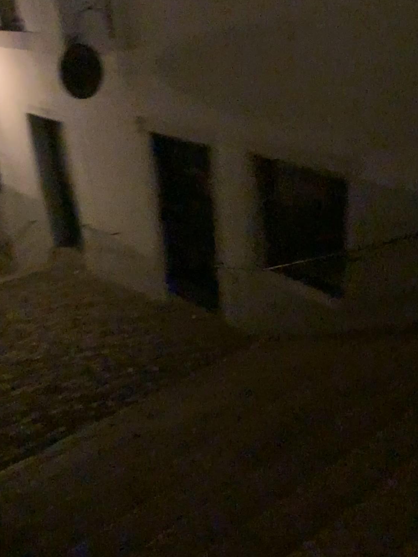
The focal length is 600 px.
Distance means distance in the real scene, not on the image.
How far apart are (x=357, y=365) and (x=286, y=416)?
0.84 m

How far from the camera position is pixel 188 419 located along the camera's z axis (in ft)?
14.6

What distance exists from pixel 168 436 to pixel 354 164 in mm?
2528

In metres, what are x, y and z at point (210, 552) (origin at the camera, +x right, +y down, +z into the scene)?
(0.01, 1.08, 2.46)

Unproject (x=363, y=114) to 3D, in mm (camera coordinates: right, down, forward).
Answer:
(1167, -1243, 4504)

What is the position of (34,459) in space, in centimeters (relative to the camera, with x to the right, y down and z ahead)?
(-136, 141, 482)

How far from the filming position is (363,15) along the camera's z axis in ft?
13.7

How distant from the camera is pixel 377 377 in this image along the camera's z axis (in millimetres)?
3921

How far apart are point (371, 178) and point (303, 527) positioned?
9.83ft

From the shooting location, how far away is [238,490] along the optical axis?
2961 mm

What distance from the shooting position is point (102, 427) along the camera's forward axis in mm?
5045

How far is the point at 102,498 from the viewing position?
11.5ft

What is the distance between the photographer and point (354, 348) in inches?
190

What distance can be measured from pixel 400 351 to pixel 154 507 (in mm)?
2152

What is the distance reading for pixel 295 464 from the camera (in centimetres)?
302

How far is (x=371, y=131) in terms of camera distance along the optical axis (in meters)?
4.50
